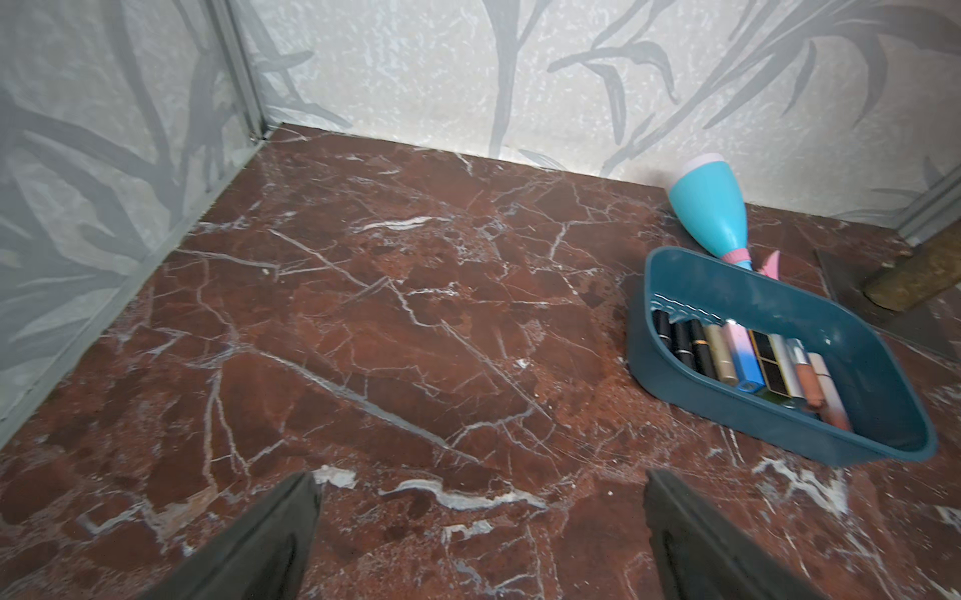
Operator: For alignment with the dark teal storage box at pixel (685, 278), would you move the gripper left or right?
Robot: Hmm, right.
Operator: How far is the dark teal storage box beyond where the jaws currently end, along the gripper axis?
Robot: It's 30.0cm.
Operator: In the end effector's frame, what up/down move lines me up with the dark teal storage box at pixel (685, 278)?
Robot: You'd move 7.1cm down.
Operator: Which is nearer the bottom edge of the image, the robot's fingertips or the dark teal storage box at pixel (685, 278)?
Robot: The robot's fingertips are nearer the bottom of the image than the dark teal storage box at pixel (685, 278).
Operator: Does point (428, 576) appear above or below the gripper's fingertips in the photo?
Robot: In the photo, point (428, 576) is below the gripper's fingertips.
